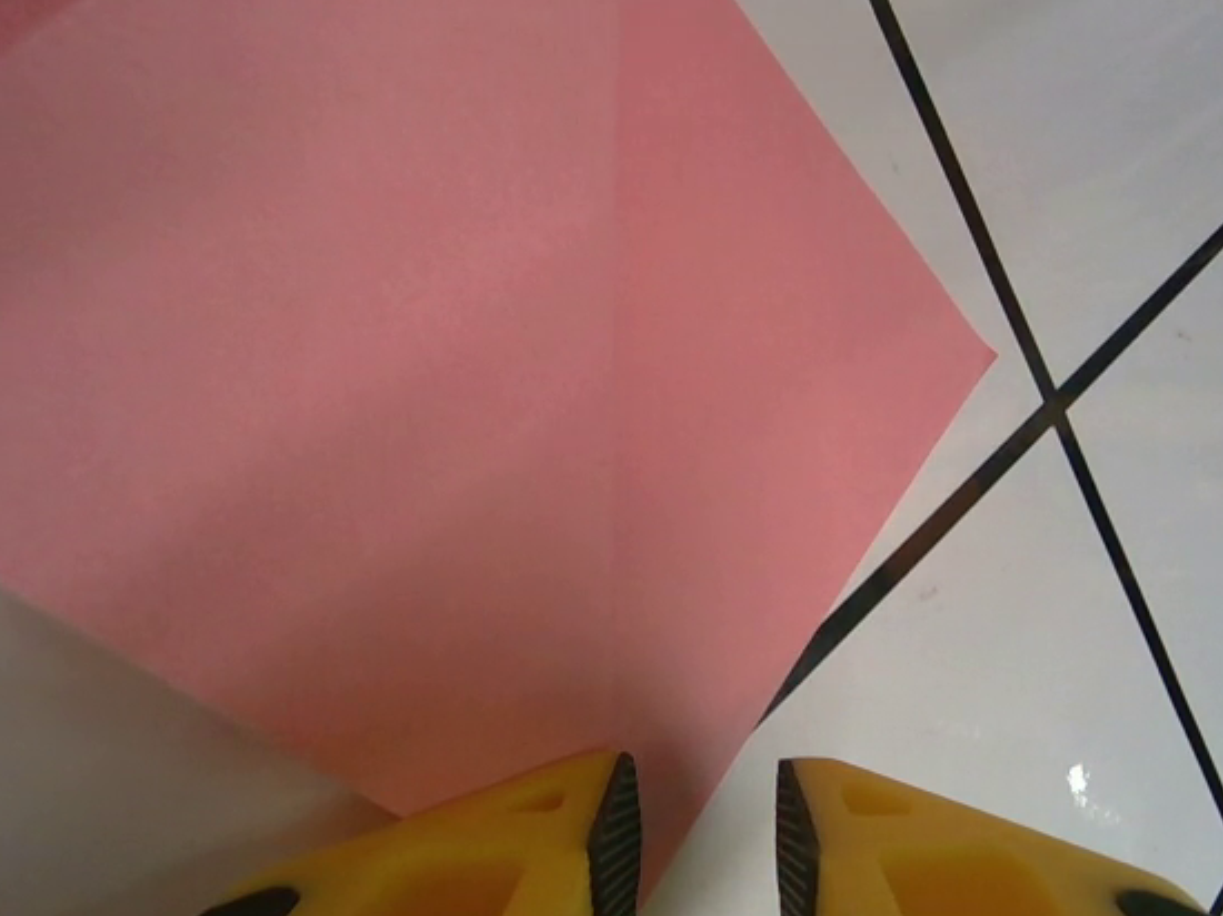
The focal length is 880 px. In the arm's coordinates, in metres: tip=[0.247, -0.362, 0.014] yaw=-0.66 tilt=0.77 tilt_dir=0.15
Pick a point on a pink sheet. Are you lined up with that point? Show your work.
Pink sheet: at (470, 370)
Going straight down, the gripper lands at: (666, 780)
Gap right in the image ≈ -0.024 m
Gap up in the image ≈ 0.044 m
Image right, in the arm's axes = (cos(yaw), sin(yaw)) = (cos(-0.66), sin(-0.66)) = (0.790, -0.613)
Image up, in the arm's axes = (-sin(yaw), cos(yaw)) = (0.613, 0.790)
Move = gap right · image right + gap up · image up = -0.024 · (0.790, -0.613) + 0.044 · (0.613, 0.790) = (0.008, 0.049) m
New position = tip + move = (0.247, -0.362) + (0.008, 0.049) = (0.255, -0.313) m
Length of the move = √(0.008² + 0.049²) = 0.050 m
Lined up (within 0.02 m)? 0.050 ≥ 0.02, so no
